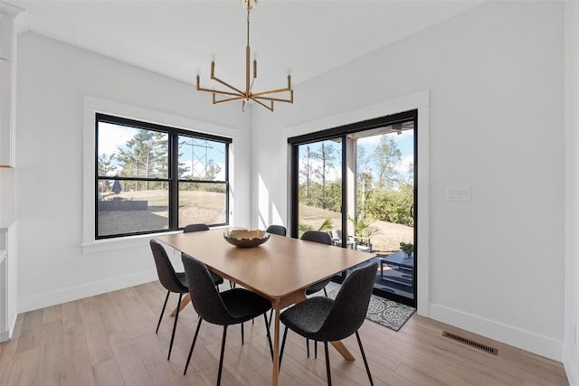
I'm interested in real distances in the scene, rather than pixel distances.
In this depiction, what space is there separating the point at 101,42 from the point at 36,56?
64 cm

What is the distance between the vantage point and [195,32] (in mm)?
2551

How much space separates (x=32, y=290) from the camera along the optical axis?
2.54 m

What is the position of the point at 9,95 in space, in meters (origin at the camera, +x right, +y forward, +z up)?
(-2.52, 2.17, 0.88)

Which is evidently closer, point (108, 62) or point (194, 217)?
point (108, 62)

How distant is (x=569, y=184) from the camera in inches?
67.4

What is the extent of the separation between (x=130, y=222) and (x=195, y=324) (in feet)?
6.09

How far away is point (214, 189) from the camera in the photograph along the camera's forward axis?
4.22 m

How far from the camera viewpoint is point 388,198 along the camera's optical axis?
2926 mm

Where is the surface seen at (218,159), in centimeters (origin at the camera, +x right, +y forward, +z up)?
(-127, 429, 60)

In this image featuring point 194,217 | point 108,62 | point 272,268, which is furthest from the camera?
point 194,217

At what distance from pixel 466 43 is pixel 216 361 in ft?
11.3

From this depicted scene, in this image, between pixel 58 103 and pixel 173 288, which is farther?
pixel 58 103

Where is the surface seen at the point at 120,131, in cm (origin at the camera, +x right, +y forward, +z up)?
(-227, 324, 83)

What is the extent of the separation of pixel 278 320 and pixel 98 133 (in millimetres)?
3268

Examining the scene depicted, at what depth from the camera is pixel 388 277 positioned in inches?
118

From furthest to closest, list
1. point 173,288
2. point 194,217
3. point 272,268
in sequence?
point 194,217 > point 173,288 > point 272,268

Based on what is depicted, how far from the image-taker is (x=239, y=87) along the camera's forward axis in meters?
3.81

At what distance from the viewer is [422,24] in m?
2.42

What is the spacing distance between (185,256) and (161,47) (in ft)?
8.59

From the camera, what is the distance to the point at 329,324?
50.7 inches

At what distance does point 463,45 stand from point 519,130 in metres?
0.94

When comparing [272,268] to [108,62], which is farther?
[108,62]
